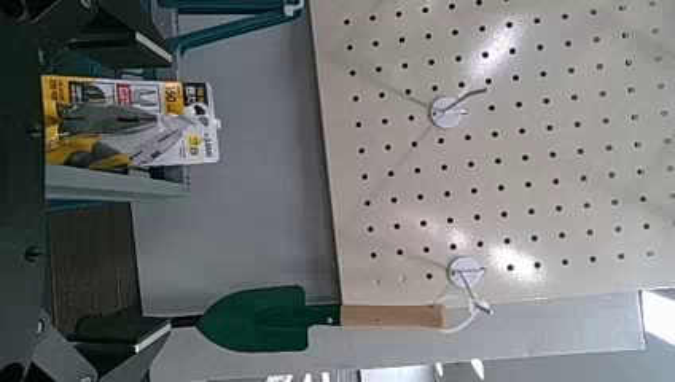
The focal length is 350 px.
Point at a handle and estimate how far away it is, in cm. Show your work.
Position in the image: (425, 315)
Endpoints: (341, 317), (444, 317)
Apparent span = 444 − 341 = 103 px
Real span ≈ 8.7 cm
Depth = focal length × real span ÷ apparent span = 350 × 8.7 ÷ 103 = 29.6 cm
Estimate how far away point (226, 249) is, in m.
0.42
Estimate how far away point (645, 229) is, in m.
0.36
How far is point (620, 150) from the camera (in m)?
0.36
